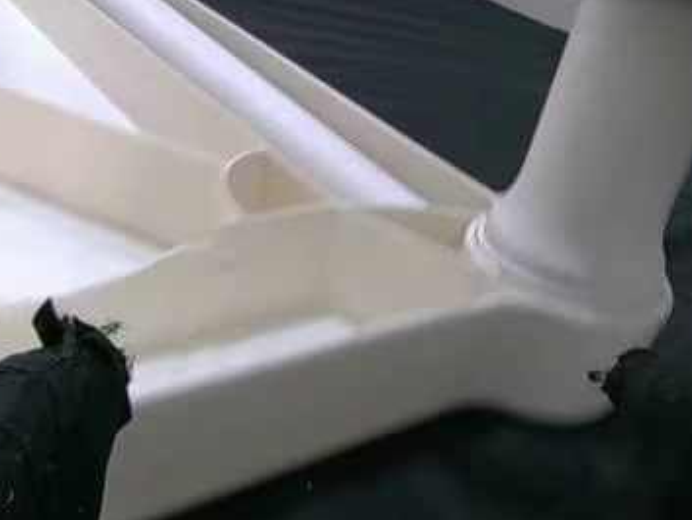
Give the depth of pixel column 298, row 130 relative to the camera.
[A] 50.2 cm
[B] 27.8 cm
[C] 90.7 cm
B

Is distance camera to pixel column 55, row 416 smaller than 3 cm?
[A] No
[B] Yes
A

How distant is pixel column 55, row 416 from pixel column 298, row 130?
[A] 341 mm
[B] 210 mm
B

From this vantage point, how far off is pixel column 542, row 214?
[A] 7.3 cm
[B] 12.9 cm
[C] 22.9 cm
C

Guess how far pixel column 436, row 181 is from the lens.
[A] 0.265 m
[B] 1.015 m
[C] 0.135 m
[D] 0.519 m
A

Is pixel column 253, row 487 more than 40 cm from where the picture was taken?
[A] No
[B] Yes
A

